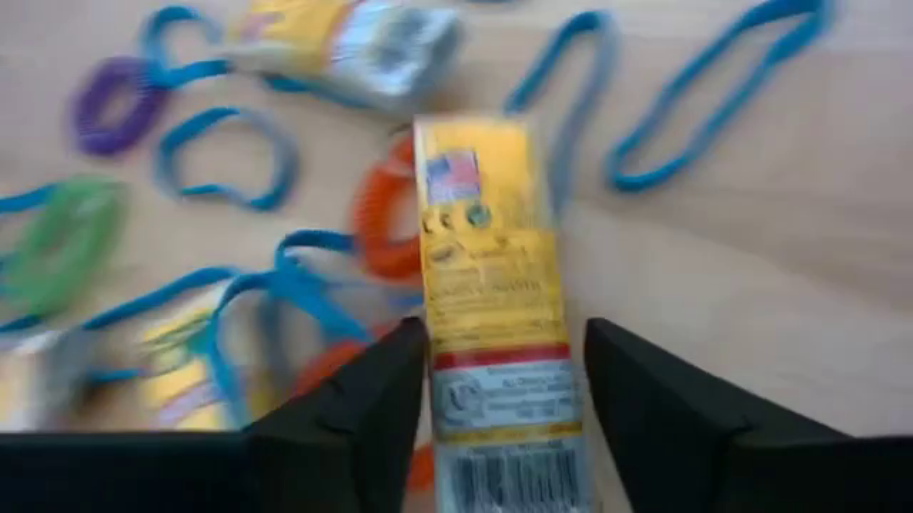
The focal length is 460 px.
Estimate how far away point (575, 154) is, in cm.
14.0
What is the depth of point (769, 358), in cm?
10.6
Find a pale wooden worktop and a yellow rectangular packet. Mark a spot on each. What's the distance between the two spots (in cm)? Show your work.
Pale wooden worktop: at (799, 271), depth ~ 11.0 cm
Yellow rectangular packet: at (492, 307), depth ~ 10.0 cm
Gap in the image plane ~ 7.6 cm
Depth gap = 11.0 - 10.0 = 1.0 cm
Total distance = sqrt(gap in the image plane**2 + depth gap**2) = sqrt(7.6**2 + 1.0**2) = 7.7 cm
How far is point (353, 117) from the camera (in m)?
0.17
